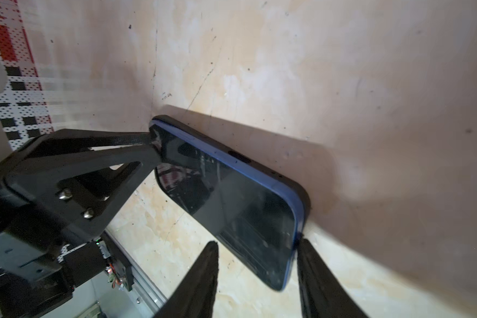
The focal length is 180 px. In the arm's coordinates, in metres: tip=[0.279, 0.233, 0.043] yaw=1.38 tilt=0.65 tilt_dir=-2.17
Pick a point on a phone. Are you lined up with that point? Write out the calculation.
Phone: at (251, 205)
Spot straight below the gripper: (270, 238)
Offset right in the image ≈ -0.012 m
Offset up in the image ≈ 0.017 m
Image right, in the arm's axes = (cos(yaw), sin(yaw)) = (cos(1.38), sin(1.38)) = (0.190, 0.982)
Image up, in the arm's axes = (-sin(yaw), cos(yaw)) = (-0.982, 0.190)
Move = offset right * image right + offset up * image up = -0.012 * (0.190, 0.982) + 0.017 * (-0.982, 0.190) = (-0.019, -0.009) m
New position = tip + move = (0.279, 0.233) + (-0.019, -0.009) = (0.260, 0.224) m
Distance to move = sqrt((-0.019)^2 + (-0.009)^2) = 0.021 m
Lined up (within 0.02 m)? 0.021 >= 0.02, so no
